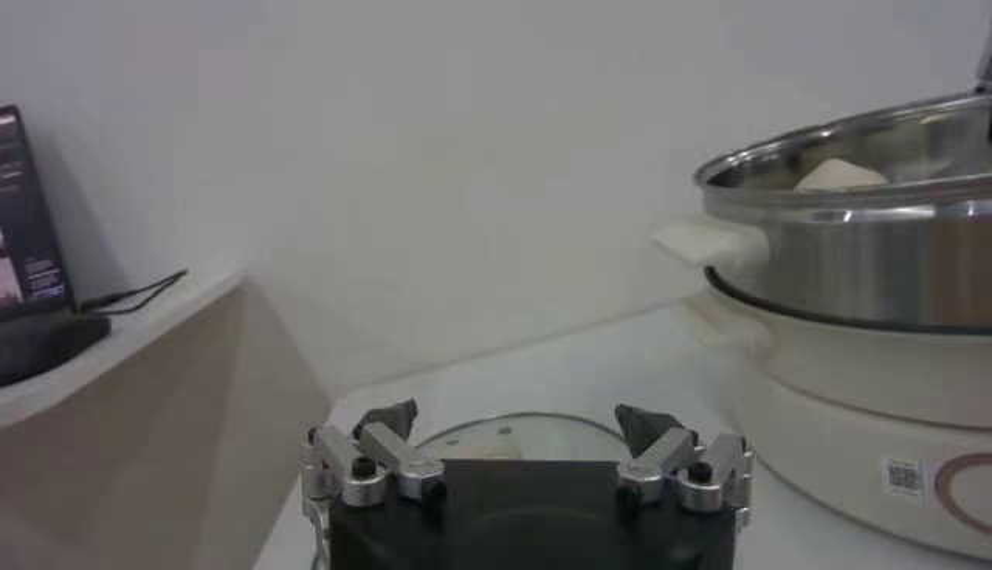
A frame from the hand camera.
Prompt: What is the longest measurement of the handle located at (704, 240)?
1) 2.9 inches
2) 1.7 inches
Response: 1

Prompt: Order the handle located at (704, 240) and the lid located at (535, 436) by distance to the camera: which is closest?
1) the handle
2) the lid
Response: 1

